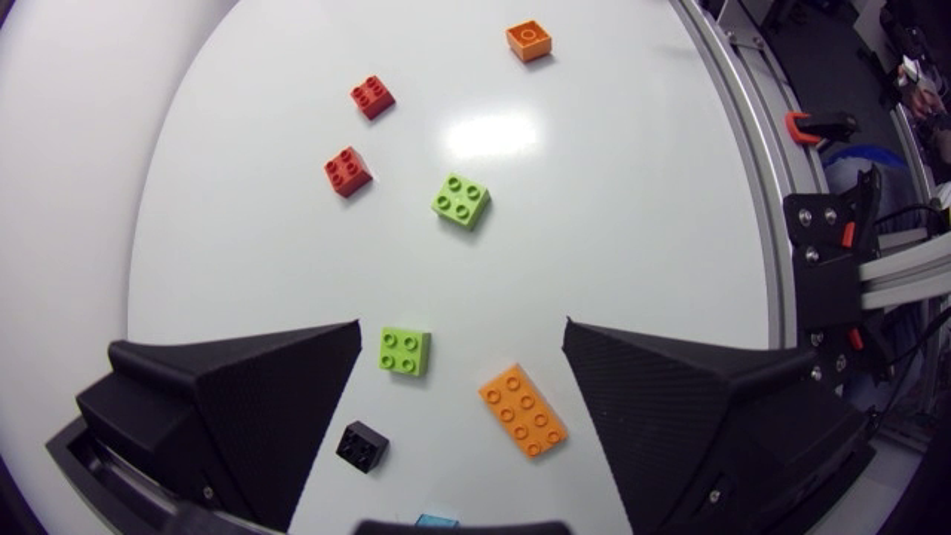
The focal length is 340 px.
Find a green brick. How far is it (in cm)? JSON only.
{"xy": [404, 349], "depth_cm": 22.7}
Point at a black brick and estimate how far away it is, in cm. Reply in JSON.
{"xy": [361, 443], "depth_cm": 21.9}
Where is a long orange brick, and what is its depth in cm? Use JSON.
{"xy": [522, 409], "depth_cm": 20.0}
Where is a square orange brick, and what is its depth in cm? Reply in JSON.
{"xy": [529, 39], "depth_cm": 26.2}
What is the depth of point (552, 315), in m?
0.228
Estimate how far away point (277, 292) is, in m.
0.286
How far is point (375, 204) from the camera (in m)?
0.280
